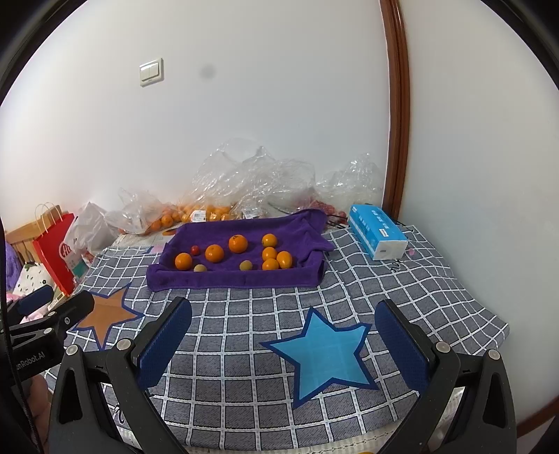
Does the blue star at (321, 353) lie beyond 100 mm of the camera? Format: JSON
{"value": true}
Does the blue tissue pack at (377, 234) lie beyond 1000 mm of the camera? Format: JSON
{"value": false}
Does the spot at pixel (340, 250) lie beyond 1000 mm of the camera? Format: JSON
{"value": false}
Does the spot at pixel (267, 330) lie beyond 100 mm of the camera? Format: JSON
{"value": true}
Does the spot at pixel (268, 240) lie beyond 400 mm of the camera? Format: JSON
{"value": true}
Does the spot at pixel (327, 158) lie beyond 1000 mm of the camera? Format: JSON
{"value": false}
